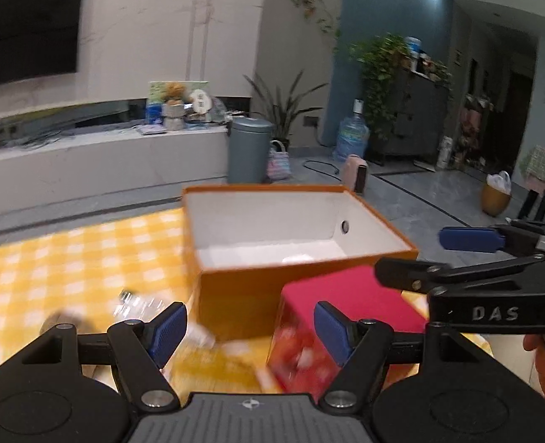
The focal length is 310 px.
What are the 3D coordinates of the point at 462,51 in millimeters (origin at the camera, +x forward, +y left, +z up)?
(3100, -2557, 2246)

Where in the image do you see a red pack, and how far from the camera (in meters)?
(354, 301), 0.278 meters

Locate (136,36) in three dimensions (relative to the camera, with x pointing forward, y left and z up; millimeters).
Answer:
(1419, 749, 1062)

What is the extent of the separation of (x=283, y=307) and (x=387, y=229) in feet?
0.759

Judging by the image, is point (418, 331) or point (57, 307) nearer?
point (418, 331)

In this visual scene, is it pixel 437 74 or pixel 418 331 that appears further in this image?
pixel 437 74

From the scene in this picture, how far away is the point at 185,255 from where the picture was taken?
17.22 inches

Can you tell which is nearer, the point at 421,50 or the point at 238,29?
the point at 238,29

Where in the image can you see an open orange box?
(232,297)

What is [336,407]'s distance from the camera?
5.7 cm

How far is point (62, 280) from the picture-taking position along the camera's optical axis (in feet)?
1.251

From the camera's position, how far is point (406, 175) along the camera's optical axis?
254.9 cm

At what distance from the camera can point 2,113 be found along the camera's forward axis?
3.779ft

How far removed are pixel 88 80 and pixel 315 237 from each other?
1597mm

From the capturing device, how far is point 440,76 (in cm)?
265.1

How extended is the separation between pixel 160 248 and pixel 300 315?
0.323 meters

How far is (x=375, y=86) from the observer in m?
2.376

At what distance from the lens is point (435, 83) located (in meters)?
2.557

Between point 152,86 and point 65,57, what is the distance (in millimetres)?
562

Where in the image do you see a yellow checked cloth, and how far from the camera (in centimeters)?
(19, 272), 36.9 centimeters
